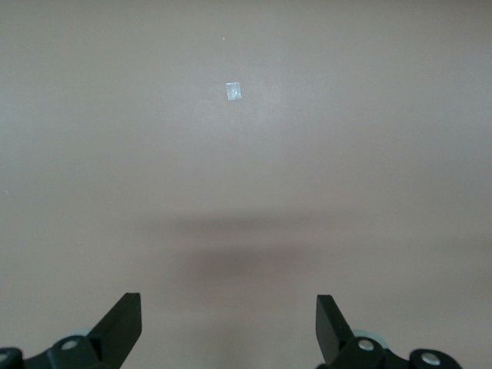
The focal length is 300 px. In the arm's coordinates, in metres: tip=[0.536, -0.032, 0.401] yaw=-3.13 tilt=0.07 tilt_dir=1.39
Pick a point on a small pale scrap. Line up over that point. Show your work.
Small pale scrap: at (233, 88)
Where the gripper would land: (245, 187)
Offset right in the image ≈ -0.018 m
Offset up in the image ≈ 0.182 m
Image right, in the arm's axes = (cos(yaw), sin(yaw)) = (cos(-3.13), sin(-3.13)) = (-1.000, -0.012)
Image up, in the arm's axes = (-sin(yaw), cos(yaw)) = (0.012, -1.000)
Move = offset right * image right + offset up * image up = -0.018 * (-1.000, -0.012) + 0.182 * (0.012, -1.000) = (0.020, -0.182) m
Target = tip + move = (0.536, -0.032) + (0.020, -0.182) = (0.556, -0.214) m
Distance to move = sqrt(0.020^2 + (-0.182)^2) = 0.183 m
Lined up to begin with (within 0.02 m)? 0.183 >= 0.02, so no
